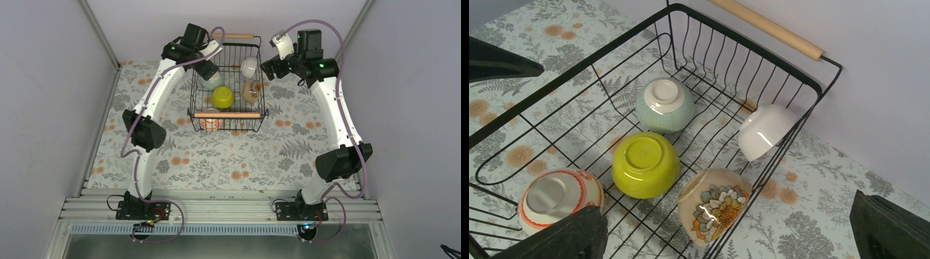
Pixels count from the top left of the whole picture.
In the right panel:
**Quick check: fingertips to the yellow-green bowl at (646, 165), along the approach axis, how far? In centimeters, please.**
approximately 25 cm

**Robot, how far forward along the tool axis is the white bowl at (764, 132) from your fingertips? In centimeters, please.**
approximately 28 cm

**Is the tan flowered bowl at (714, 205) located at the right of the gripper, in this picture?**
no

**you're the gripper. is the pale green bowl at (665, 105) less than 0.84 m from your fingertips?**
yes

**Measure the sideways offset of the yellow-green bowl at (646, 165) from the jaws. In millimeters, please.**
left: 126 mm

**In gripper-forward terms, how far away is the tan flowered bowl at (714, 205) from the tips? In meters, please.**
approximately 0.17 m

